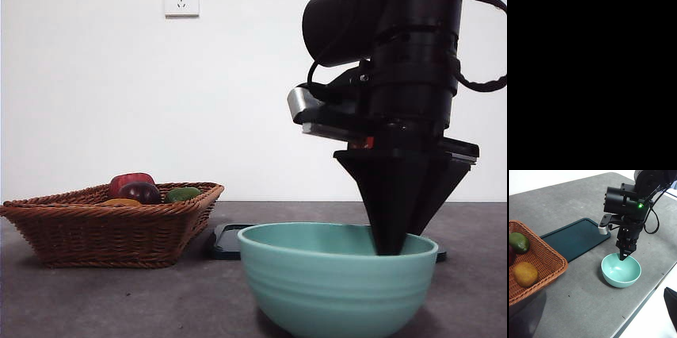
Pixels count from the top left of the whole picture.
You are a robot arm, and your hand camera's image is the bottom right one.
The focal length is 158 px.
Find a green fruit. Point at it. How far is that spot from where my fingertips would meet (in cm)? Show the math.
Where the fingertips would meet: at (606, 292), depth ≈ 12.3 cm
Green fruit: at (517, 242), depth ≈ 48.1 cm
Forward = object depth - fingertip depth = 48.1 - 12.3 = 35.8 cm
Right of the fingertips ≈ -26.5 cm
Down from the fingertips ≈ -6.4 cm
Straight-line distance = sqrt(forward^2 + right^2 + down^2) = sqrt(35.8^2 + (-26.5)^2 + (-6.4)^2) = 45.0 cm
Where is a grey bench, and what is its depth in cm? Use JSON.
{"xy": [579, 201], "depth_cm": 82.4}
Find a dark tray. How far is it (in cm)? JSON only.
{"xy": [575, 238], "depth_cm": 61.2}
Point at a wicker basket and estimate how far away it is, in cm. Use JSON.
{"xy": [544, 258], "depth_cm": 48.7}
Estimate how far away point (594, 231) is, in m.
0.657
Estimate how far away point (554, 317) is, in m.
0.395
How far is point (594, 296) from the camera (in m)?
0.450
